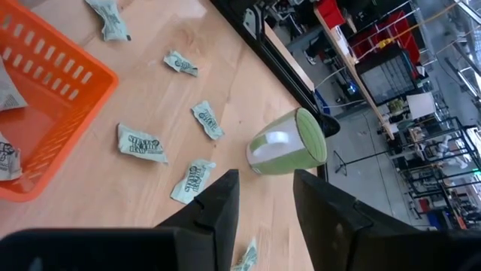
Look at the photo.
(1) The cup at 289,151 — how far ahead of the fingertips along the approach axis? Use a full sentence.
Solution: Moving straight along its axis, the tool tip reaches the level of the cup at 289,151 after 20.3 centimeters.
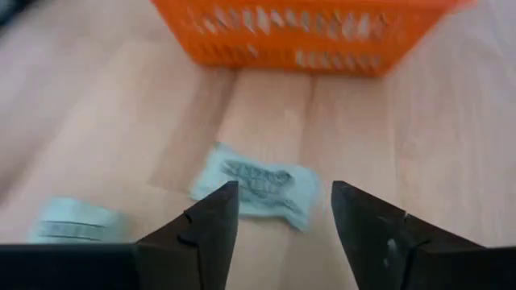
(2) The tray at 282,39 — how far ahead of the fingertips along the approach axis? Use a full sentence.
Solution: Moving straight along its axis, the tool tip reaches the level of the tray at 282,39 after 5.8 centimeters.
